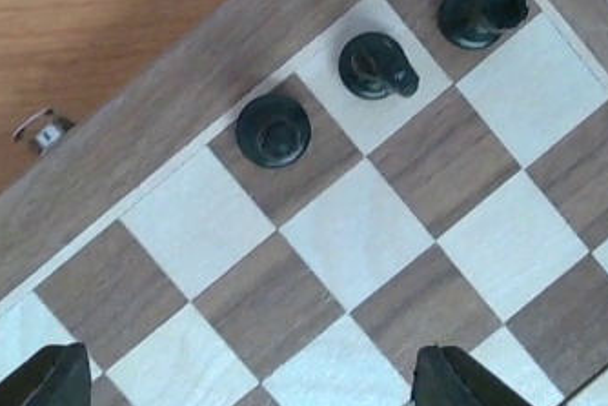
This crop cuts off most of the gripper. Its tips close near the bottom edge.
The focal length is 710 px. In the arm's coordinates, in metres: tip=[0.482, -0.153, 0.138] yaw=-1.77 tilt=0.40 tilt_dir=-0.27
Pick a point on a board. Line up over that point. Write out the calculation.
Board: at (557, 212)
Where the gripper would land: (243, 250)
Gap right in the image ≈ 0.085 m
Gap up in the image ≈ 0.010 m
Image right, in the arm's axes = (cos(yaw), sin(yaw)) = (cos(-1.77), sin(-1.77)) = (-0.198, -0.980)
Image up, in the arm's axes = (-sin(yaw), cos(yaw)) = (0.980, -0.198)
Move = gap right × image right + gap up × image up = 0.085 × (-0.198, -0.980) + 0.010 × (0.980, -0.198) = (-0.007, -0.085) m
New position = tip + move = (0.482, -0.153) + (-0.007, -0.085) = (0.475, -0.238) m
Distance to move = √((-0.007)² + (-0.085)²) = 0.085 m
Lined up before the move (within 0.02 m)? 0.085 ≥ 0.02, so no
